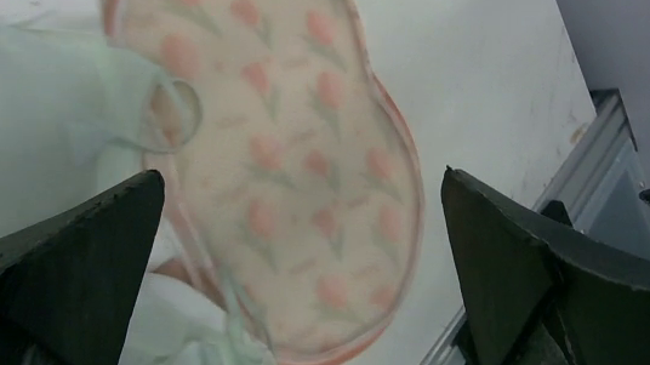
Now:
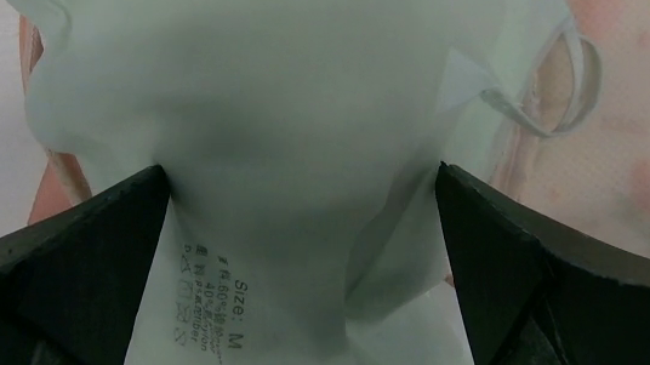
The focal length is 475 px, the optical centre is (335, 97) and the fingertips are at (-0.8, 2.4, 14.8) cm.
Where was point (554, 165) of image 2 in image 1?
[194, 165]
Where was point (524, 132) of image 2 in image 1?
[161, 154]
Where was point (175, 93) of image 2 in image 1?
out of view
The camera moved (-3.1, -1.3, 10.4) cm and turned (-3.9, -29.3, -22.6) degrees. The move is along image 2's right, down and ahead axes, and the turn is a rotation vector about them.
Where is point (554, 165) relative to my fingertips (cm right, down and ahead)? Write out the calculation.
In image 1: (194, 165)
Lens distortion: small
With the camera's turn undone = (194, 165) rotated by (3.9, 29.3, 22.6) degrees = (428, 121)
Parallax in x = 428 - 554 = -126 px
Pixels from centre = 428 - 335 = 93 px
Depth = (focal length × move right - pixels from centre × move ahead) / parallax = (475 × (-3.1) - 93 × 10.4) / (-126) = (-1472.5 - 967.2) / (-126) = -2439.7 / (-126) = 19.4 cm
Right of the camera ≈ 9.1 cm
Down from the camera ≈ 2.8 cm
Offset = (right, down, depth) - fingertips = (9.1, 2.8, 19.4) - (-0.8, 2.4, 14.8) = (9.9, 0.4, 4.6) cm
Between the fingers? no
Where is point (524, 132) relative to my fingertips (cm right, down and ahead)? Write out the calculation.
In image 1: (161, 154)
Lens distortion: small
With the camera's turn undone = (161, 154) rotated by (3.9, 29.3, 22.6) degrees = (404, 99)
Parallax in x = 404 - 524 = -120 px
Pixels from centre = 404 - 335 = 69 px
Depth = (focal length × move right - pixels from centre × move ahead) / parallax = (475 × (-3.1) - 69 × 10.4) / (-120) = (-1472.5 - 717.6) / (-120) = -2190.1 / (-120) = 18.3 cm
Right of the camera = (x - centre x) × depth / focal length = (524 - 335) × 18.3 / 475 = 7.3 cm
Down from the camera = (y - centre y) × depth / focal length = (132 - 97) × 18.3 / 475 = 1.3 cm
Offset = (right, down, depth) - fingertips = (7.3, 1.3, 18.3) - (-0.8, 2.4, 14.8) = (8.1, -1.1, 3.5) cm
Between the fingers? no
